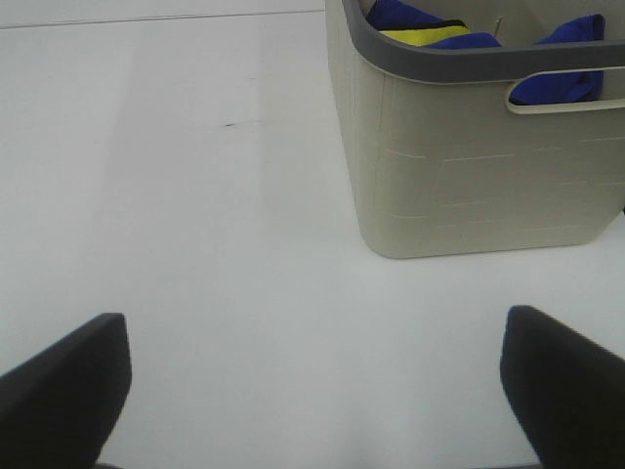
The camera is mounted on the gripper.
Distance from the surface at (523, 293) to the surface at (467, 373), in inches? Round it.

4

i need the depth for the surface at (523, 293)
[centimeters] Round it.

41

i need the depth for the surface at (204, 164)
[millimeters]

512

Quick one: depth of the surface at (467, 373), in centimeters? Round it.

37

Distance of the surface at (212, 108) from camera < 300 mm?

no

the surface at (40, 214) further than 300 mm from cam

yes

